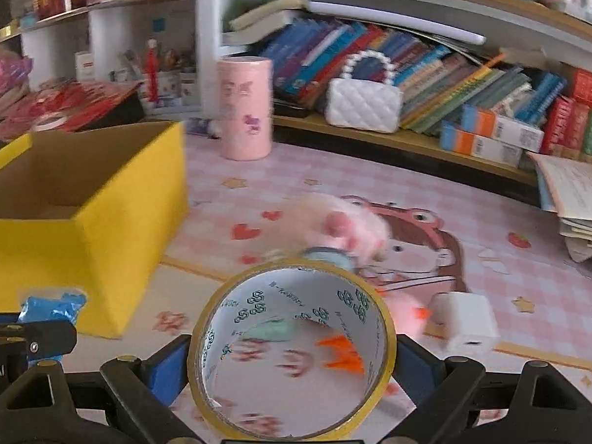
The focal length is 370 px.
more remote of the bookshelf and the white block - the bookshelf
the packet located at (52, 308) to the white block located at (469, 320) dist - 304 mm
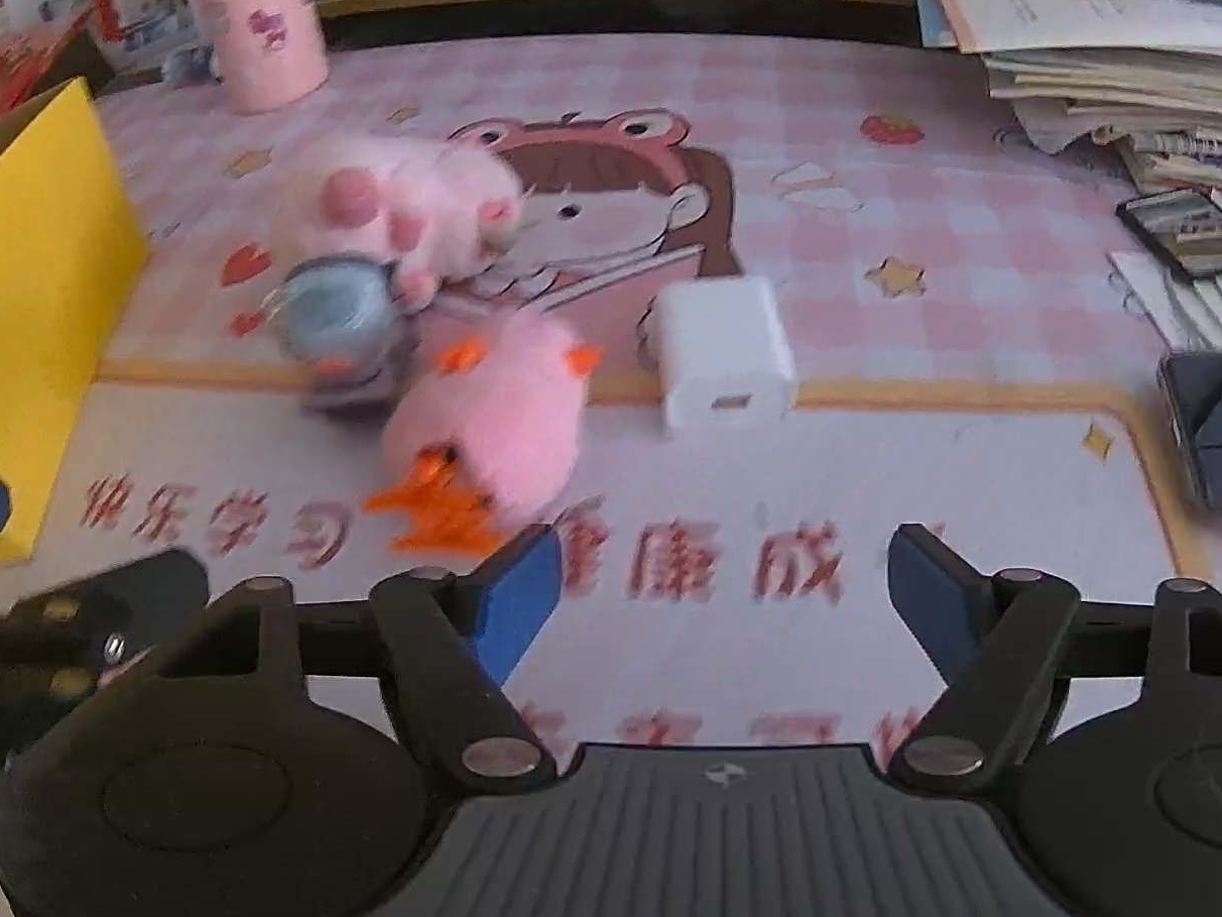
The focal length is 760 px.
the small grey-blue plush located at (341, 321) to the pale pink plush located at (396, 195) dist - 60 mm
